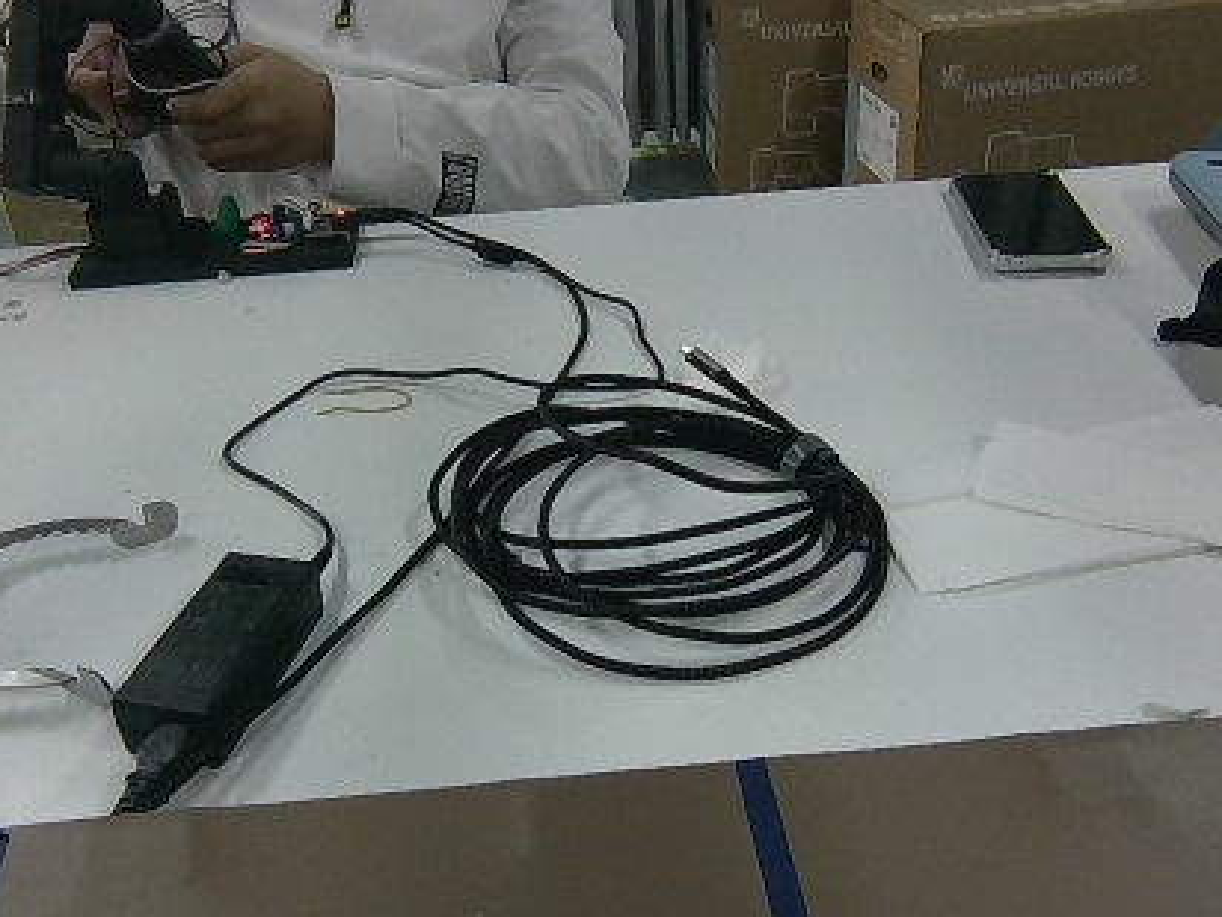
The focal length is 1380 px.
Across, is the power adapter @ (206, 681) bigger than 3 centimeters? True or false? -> true
